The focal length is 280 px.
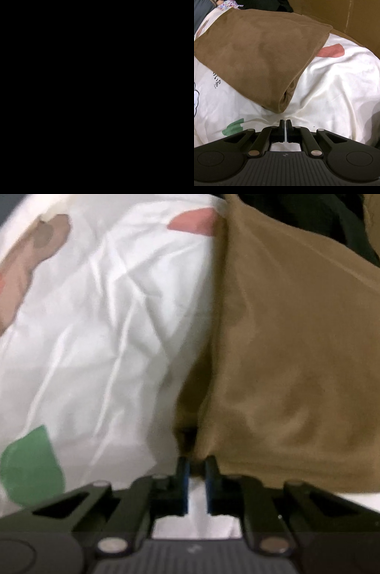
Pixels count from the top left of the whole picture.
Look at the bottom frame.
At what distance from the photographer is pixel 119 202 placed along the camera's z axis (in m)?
0.247

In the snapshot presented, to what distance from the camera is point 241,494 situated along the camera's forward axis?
8.9cm

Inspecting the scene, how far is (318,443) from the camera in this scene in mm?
186

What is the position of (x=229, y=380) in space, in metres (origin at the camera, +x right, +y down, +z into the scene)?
(0.025, -0.002, 0.174)

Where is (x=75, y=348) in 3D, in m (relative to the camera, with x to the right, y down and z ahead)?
(-0.095, -0.030, 0.215)

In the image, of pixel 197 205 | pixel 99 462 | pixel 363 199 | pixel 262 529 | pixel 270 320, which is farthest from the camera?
pixel 363 199

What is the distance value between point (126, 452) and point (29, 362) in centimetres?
11.6

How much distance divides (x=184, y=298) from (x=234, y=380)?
0.311 ft

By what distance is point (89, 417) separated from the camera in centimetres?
19.1

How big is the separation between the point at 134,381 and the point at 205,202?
0.762 feet

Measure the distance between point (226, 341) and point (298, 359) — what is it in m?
0.069

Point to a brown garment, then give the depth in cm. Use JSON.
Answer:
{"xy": [326, 366], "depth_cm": 21.8}

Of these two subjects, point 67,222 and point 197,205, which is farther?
point 197,205

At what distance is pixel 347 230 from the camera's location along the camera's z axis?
0.308 m

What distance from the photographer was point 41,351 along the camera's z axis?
21.1 cm

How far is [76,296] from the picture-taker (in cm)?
22.0

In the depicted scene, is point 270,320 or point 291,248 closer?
point 270,320

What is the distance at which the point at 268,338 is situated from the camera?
0.208 meters

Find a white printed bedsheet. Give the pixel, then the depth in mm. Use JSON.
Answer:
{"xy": [92, 329], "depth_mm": 221}
